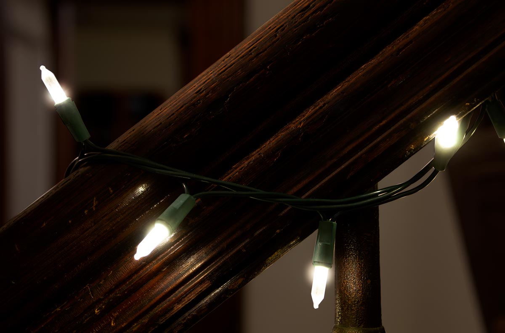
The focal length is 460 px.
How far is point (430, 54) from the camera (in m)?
0.244
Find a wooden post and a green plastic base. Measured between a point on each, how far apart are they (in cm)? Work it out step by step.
Wooden post: at (358, 274), depth ≈ 25.9 cm
Green plastic base: at (325, 244), depth ≈ 24.8 cm
Difference in the image plane ≈ 2.7 cm
Depth difference = 25.9 - 24.8 = 1.1 cm
Straight-line distance = √(difference in the image plane² + depth difference²) = √(2.7² + 1.1²) = 2.9 cm
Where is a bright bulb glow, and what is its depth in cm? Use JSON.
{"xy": [319, 284], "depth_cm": 25.5}
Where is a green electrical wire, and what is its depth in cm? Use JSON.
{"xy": [262, 195], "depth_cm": 24.4}
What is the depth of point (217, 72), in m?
0.259
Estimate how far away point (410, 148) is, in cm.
24.6
